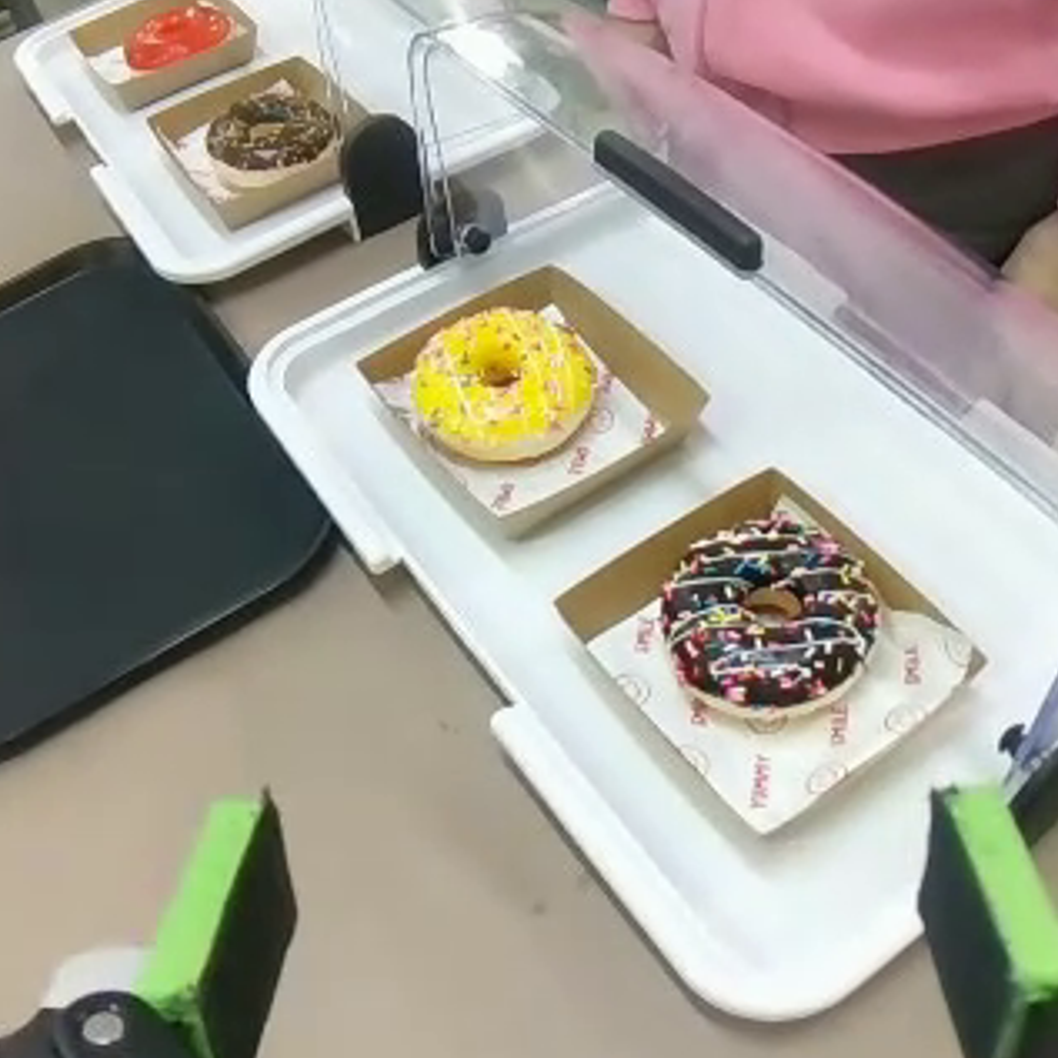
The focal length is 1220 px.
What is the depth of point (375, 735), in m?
0.512
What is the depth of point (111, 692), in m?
0.554
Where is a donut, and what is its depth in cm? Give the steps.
Position in the image: (769, 605)
Edge pixels: (671, 659), (866, 581)
Span in pixels = √((866 - 671)² + (659 - 581)²) = 210 px
True span ≈ 8.6 cm
Distance from the camera = focal length · true span / span in pixels = 1220 · 8.6 / 210 = 50.0 cm
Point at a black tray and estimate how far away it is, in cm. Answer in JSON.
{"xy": [65, 502], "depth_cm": 65.9}
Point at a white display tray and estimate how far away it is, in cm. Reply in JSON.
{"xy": [775, 922], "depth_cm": 41.8}
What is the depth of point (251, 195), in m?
0.789
